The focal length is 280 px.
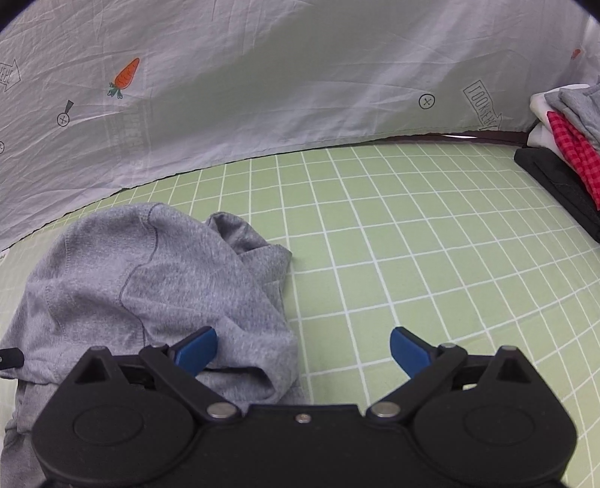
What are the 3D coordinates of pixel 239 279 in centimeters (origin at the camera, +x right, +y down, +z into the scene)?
(-4.1, 1.1, 16.9)

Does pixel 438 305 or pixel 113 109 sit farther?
pixel 113 109

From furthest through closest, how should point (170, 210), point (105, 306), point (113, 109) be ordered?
point (113, 109) → point (170, 210) → point (105, 306)

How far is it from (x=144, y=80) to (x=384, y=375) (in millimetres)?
457

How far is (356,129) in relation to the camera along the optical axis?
387mm

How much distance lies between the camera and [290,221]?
0.980 ft

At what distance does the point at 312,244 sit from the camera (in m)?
0.275

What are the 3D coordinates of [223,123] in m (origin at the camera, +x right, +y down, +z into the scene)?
(-0.124, -0.205, 0.370)

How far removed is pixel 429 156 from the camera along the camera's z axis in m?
0.382

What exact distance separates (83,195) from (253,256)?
40.5cm

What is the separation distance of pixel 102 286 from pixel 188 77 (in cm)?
31.1

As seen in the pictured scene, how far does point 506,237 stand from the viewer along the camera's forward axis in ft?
0.878

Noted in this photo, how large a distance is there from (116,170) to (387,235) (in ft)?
1.445

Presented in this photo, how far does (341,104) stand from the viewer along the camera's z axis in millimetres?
364

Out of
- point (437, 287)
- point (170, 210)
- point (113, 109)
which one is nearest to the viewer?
point (170, 210)

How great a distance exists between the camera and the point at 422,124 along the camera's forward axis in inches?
14.78

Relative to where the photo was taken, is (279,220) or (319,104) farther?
(319,104)

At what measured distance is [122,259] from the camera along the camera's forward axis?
0.173 meters

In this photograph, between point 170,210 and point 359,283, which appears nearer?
point 170,210

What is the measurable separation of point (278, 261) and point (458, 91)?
0.374 meters

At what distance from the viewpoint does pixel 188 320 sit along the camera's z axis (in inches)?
5.86

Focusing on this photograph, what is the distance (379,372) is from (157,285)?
0.164 meters

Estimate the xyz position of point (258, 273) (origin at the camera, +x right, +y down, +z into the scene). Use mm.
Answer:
(-38, 10, 216)
